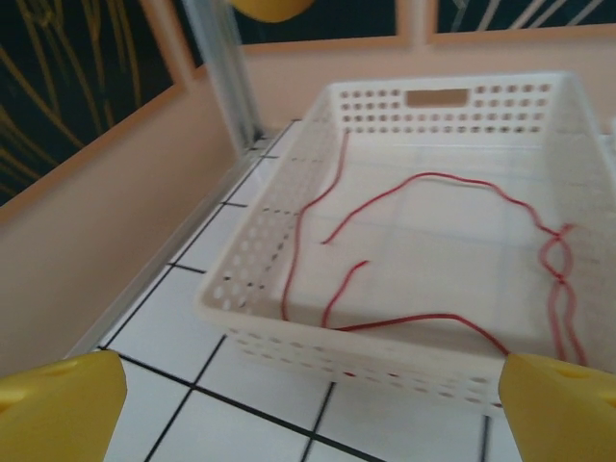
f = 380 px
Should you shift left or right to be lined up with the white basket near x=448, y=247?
Right
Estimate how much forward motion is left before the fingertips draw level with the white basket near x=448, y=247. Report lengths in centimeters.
22.7 centimetres
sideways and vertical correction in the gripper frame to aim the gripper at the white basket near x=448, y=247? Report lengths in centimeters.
Right 12.2 centimetres / down 8.8 centimetres
